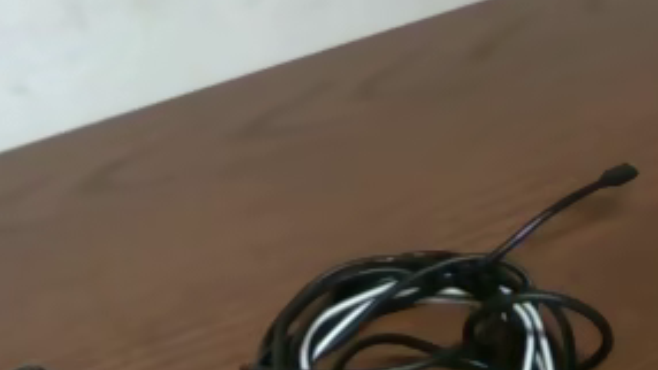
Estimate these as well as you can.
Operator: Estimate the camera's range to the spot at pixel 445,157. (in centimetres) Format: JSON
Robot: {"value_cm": 47.3}
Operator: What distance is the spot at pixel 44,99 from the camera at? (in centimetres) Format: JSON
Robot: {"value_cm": 58.7}
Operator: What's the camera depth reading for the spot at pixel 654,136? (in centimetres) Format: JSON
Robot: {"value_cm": 44.9}
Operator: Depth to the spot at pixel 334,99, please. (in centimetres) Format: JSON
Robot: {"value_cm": 57.1}
